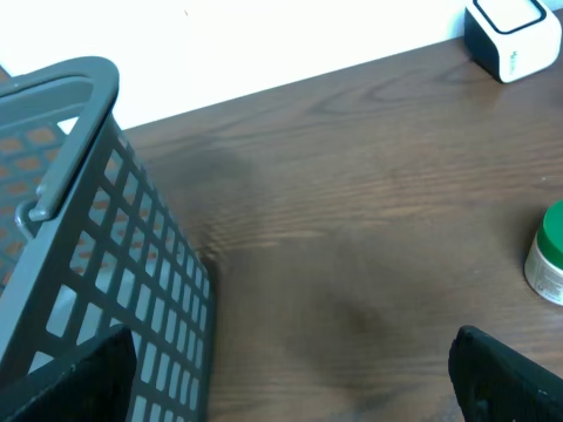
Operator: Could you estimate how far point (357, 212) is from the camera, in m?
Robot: Looks like 0.479 meters.
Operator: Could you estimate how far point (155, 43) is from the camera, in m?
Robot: Looks like 0.655 meters.
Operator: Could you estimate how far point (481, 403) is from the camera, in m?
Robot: Looks like 0.081 meters.
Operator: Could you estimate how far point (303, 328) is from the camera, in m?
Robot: Looks like 0.409 meters.
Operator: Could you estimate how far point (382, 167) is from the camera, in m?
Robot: Looks like 0.513 meters.
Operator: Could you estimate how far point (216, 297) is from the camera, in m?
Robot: Looks like 0.467 meters.
